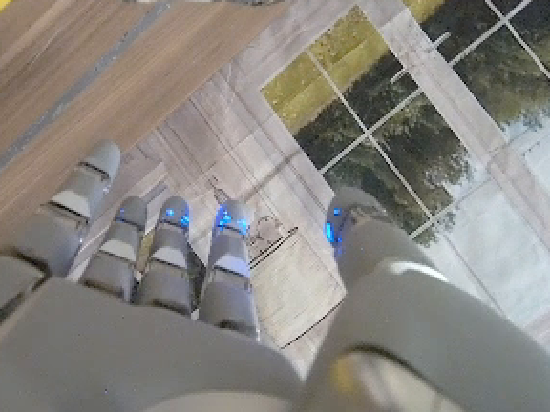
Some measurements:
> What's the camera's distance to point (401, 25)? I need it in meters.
Point (401, 25) sits about 0.550 m away.
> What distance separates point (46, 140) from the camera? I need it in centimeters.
That's 31.8 cm.
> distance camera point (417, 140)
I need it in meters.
Roughly 0.559 m.
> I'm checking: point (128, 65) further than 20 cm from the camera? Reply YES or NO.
YES
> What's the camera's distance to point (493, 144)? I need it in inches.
It's roughly 22.0 in from the lens.
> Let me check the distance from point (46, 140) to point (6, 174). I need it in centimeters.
4.3 cm or so.
